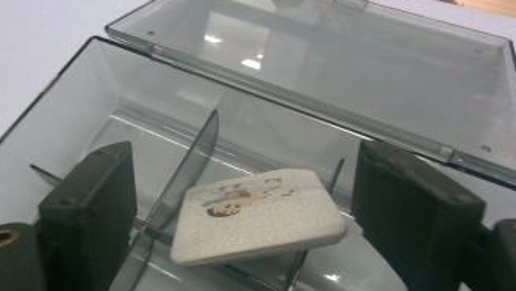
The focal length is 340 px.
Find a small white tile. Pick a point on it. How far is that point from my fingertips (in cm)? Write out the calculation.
Where the fingertips would meet: pixel (246, 187), depth ≈ 11.2 cm
Small white tile: pixel (257, 218), depth ≈ 11.8 cm
Forward = object depth - fingertip depth = 11.8 - 11.2 = 0.6 cm
Right of the fingertips ≈ 0.4 cm
Down from the fingertips ≈ 1.1 cm
Total distance = √(forward² + right² + down²) = √(0.6² + 0.4² + 1.1²) = 1.3 cm
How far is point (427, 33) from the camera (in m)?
0.21
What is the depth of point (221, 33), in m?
0.21
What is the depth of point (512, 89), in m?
0.18
